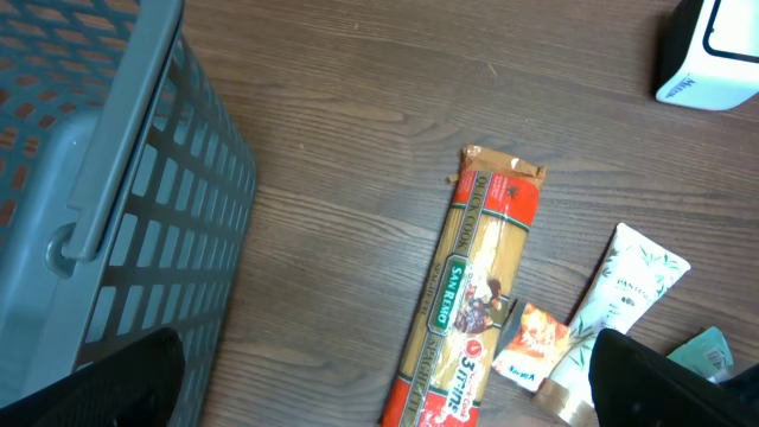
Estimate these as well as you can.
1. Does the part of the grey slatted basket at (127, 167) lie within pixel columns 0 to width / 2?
Yes.
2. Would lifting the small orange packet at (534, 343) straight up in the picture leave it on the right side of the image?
Yes.
